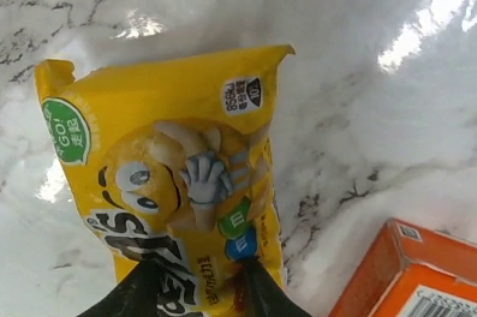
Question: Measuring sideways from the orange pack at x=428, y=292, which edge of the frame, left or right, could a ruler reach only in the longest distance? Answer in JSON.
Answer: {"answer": "left"}

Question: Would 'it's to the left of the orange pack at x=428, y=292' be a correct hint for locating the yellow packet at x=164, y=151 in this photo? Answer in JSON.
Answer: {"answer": "yes"}

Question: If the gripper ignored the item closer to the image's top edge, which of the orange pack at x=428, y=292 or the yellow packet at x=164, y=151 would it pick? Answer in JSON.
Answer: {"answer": "the orange pack"}

